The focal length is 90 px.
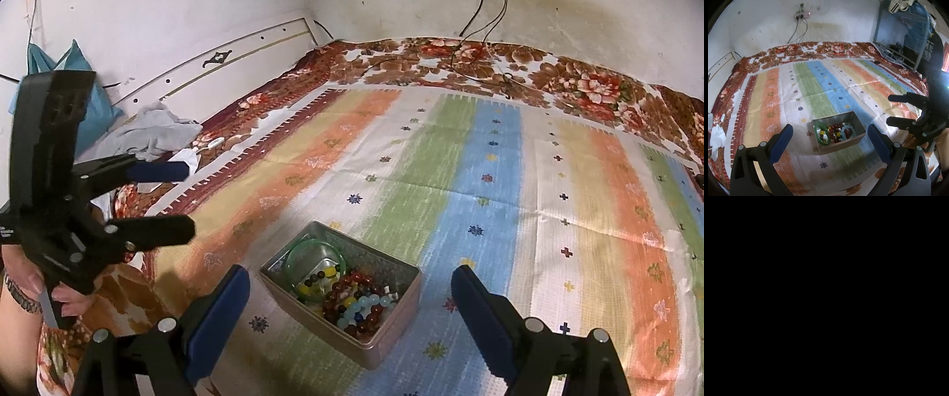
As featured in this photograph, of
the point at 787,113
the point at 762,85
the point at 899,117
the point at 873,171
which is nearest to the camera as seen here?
the point at 899,117

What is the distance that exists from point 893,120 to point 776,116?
370 millimetres

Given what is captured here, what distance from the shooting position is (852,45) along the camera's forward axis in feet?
3.463

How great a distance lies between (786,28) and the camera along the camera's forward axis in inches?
29.43

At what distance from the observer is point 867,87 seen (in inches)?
20.92

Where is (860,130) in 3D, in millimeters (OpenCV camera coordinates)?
(95, 96, 266)

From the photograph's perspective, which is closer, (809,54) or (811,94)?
(811,94)

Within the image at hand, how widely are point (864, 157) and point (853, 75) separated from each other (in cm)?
51.6

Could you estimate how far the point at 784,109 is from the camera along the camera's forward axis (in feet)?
1.149

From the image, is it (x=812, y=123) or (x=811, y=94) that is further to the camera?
(x=811, y=94)

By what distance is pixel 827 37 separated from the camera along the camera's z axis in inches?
40.07

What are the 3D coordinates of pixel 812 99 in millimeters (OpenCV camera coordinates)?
(-78, 0, 413)

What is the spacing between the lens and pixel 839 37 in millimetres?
1068

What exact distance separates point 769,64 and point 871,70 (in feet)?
3.010

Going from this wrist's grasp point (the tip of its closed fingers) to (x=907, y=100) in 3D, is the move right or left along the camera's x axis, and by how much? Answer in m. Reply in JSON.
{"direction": "right", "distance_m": 0.184}

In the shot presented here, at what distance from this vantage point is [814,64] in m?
0.683

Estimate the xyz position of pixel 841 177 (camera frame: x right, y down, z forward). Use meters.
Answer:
(0.034, 0.225, 0.194)

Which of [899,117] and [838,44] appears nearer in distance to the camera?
[899,117]

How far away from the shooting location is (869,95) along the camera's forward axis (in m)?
0.474

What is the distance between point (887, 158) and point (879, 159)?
0.260m

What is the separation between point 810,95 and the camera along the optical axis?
0.434m

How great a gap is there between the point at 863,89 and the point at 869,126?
440mm

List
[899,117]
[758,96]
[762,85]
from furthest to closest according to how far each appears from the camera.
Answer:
[762,85] > [758,96] > [899,117]

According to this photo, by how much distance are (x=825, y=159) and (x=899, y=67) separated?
1.271 m

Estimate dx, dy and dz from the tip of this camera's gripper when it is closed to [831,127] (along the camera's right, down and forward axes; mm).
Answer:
(6, 59, 170)

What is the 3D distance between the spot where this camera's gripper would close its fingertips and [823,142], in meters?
0.157

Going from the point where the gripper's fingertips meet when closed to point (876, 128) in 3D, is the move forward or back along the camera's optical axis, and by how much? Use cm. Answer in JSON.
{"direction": "back", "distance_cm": 3.5}
